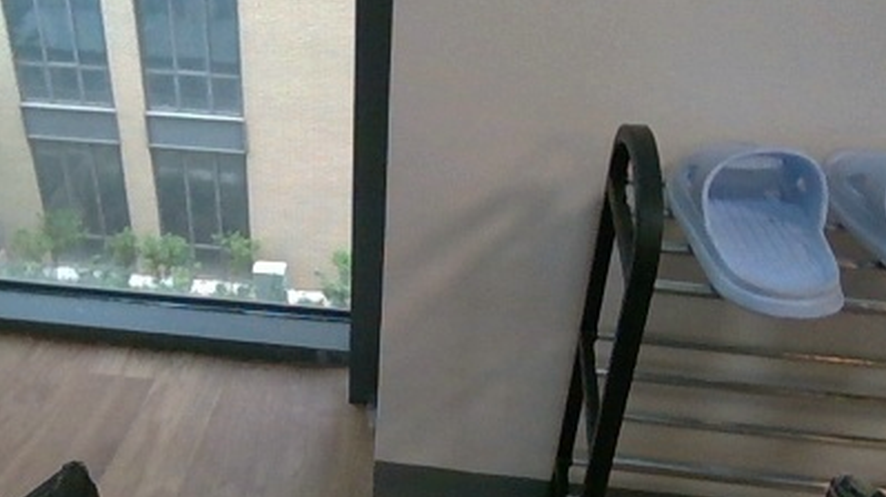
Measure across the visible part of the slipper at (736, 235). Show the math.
Physical size ≈ 9.3 cm
Edge pixels: (688, 243), (822, 222)
Size in pixels = sqrt((822 - 688)^2 + (243 - 222)^2) = 136 px
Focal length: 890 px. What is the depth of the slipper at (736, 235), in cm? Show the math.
Depth = focal length * physical size / size in pixels = 890 * 9.3 / 136 = 60.9 cm
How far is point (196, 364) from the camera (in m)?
1.31
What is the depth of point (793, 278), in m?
0.55
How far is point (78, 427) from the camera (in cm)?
119.2
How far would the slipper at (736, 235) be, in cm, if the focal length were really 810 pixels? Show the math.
Depth = focal length * physical size / size in pixels = 810 * 9.3 / 136 = 55.4 cm
